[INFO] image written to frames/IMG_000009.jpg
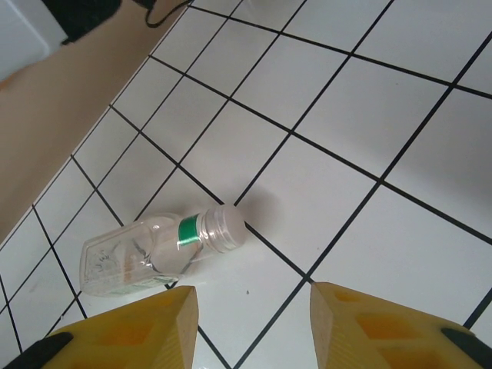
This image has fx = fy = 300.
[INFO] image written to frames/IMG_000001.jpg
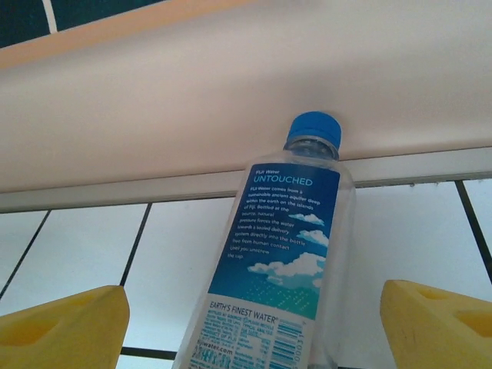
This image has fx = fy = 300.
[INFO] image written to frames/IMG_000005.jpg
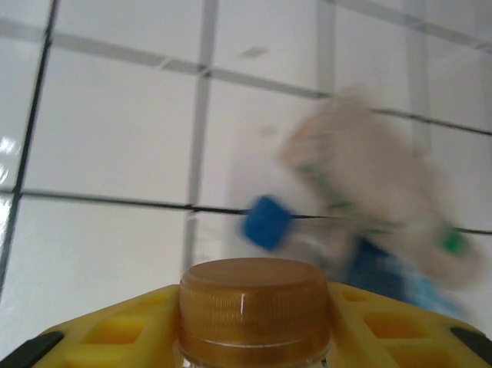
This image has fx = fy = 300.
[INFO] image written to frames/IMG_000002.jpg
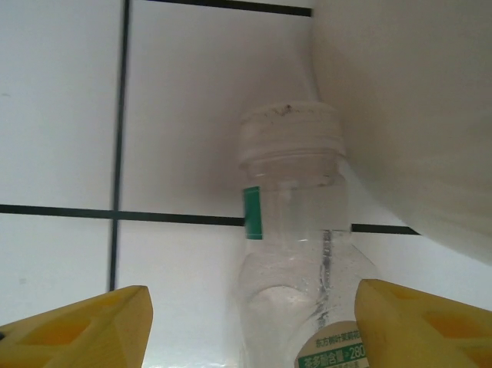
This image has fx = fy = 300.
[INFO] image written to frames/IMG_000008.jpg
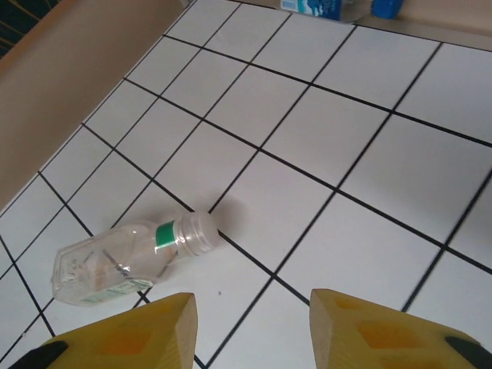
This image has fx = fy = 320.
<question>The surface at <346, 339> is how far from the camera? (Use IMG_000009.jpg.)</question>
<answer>That's 6.1 centimeters.</answer>
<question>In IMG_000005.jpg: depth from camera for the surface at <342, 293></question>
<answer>The depth is 8.1 centimeters.</answer>
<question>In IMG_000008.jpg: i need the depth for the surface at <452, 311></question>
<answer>22.7 centimeters.</answer>
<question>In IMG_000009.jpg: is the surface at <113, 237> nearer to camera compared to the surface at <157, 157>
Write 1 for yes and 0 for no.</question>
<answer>1</answer>
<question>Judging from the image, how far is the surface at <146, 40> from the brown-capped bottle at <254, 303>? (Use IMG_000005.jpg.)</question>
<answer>My estimate is 20.5 centimeters.</answer>
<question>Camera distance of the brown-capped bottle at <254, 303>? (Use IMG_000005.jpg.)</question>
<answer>6.9 centimeters.</answer>
